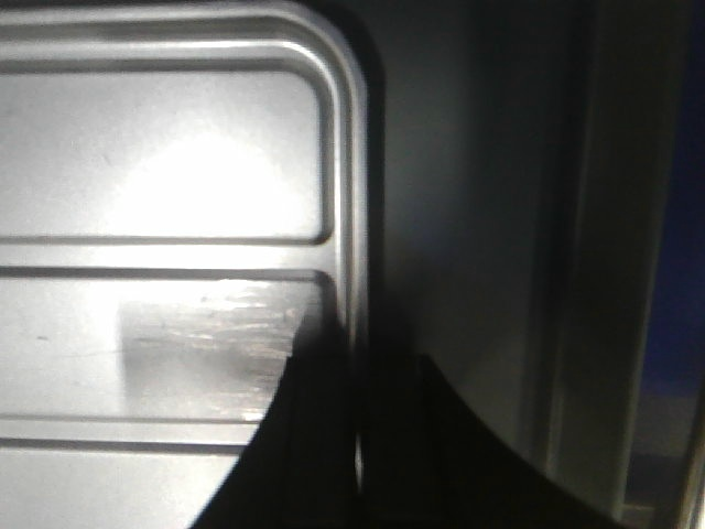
- what is distance between the surface at [97, 259] and the surface at [29, 181]
- distance from the surface at [97, 259] to the surface at [29, 181] is roughly 2.1 cm
- Estimate the distance from the camera to the surface at [577, 308].
- Seen from the camera, the surface at [577, 308] lies at a depth of 11.9 cm.
- What is the depth value of the surface at [508, 84]?
- From the lens, the surface at [508, 84] is about 10.8 cm away.
- What's the depth to the surface at [97, 259]?
- The scene depth at the surface at [97, 259] is 12.0 cm.
- The surface at [577, 308] and the surface at [260, 370]: distance?
- The surface at [260, 370] lies at a distance from the surface at [577, 308] of about 7.2 cm.
- Quick one: depth of the surface at [29, 181]?
- The z-distance from the camera to the surface at [29, 181] is 11.5 cm.
